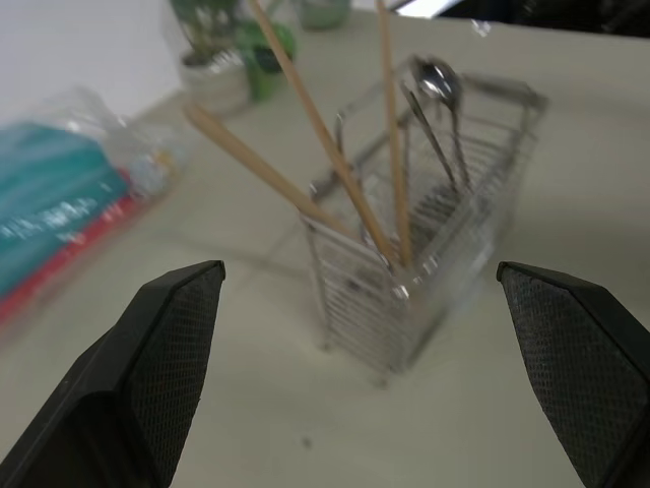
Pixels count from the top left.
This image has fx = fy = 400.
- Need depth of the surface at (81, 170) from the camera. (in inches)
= 17.1
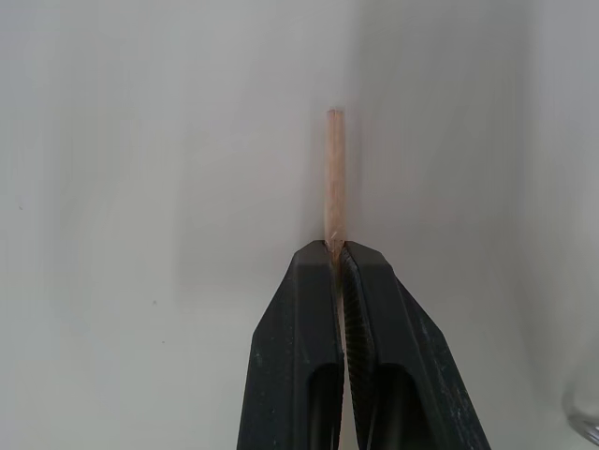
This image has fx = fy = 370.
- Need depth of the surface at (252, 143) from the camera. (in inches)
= 4.0
